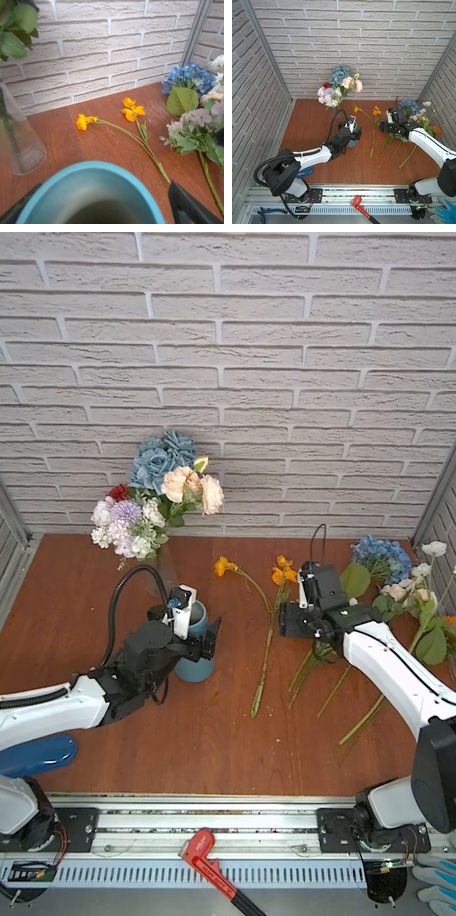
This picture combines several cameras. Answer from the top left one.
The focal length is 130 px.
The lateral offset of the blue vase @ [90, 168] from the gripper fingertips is 1.1 cm left.
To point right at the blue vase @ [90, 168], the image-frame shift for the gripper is up.
